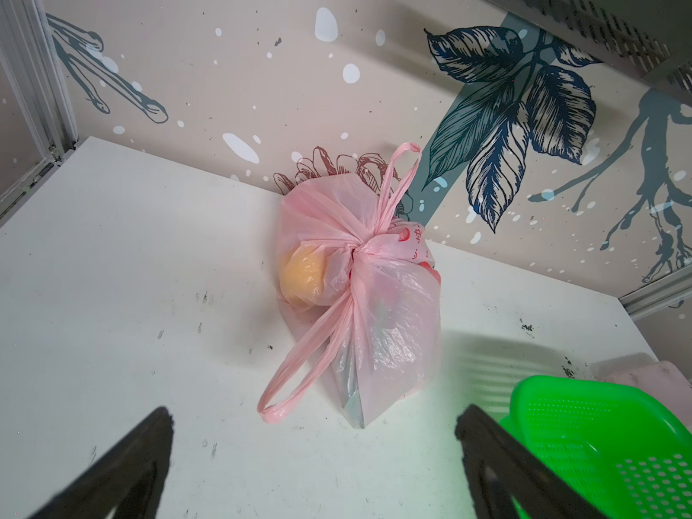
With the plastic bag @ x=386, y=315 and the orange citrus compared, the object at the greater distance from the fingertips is the orange citrus.
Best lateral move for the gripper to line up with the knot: right.
